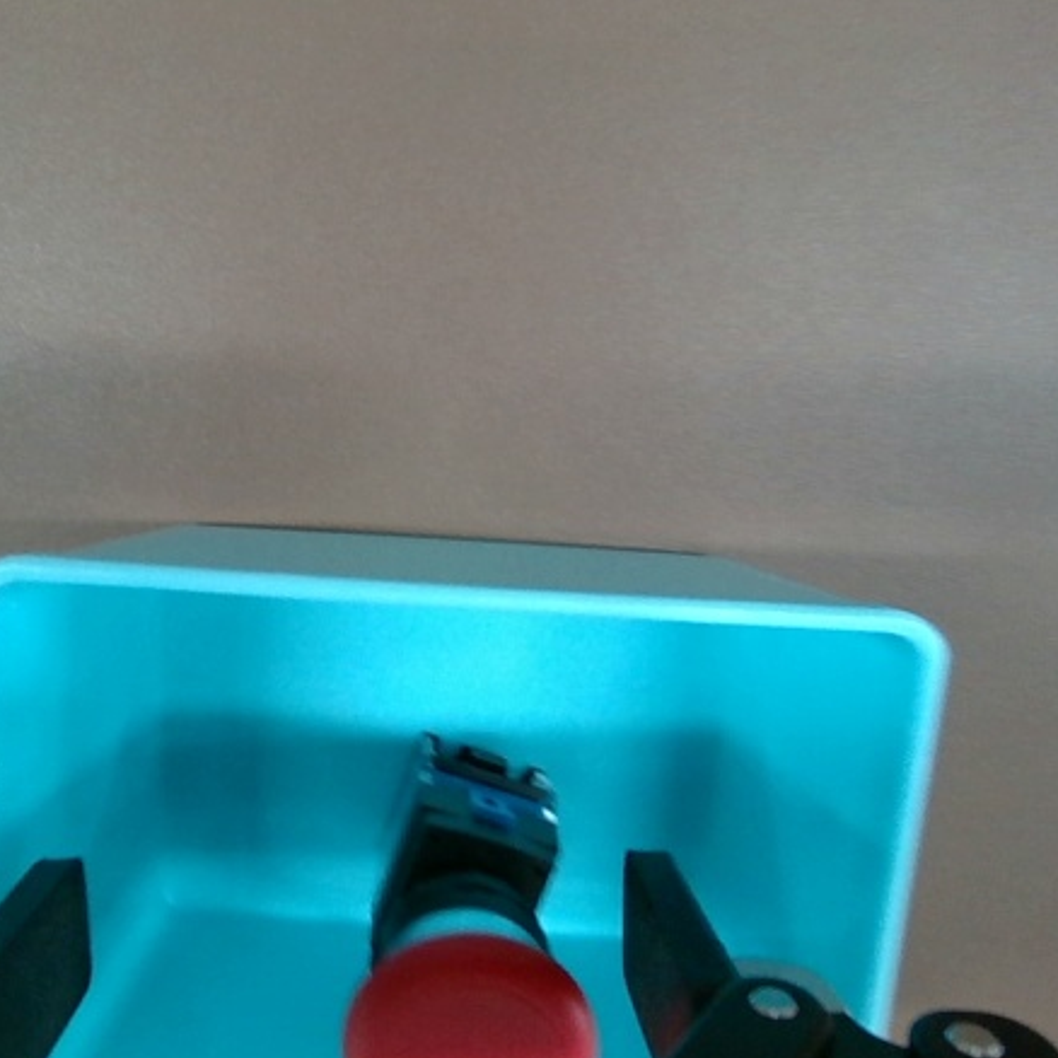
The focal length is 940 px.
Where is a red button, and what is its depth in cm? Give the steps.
Pixel: (467, 1010)
Endpoints: (351, 1014), (590, 1014)
Size in pixels = 590 - 351 = 239 px
Real size ≈ 3.5 cm
Depth = focal length · real size / size in pixels = 940 · 3.5 / 239 = 13.8 cm
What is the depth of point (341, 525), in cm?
20.5
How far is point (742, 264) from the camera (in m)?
0.194
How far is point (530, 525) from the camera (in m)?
0.204
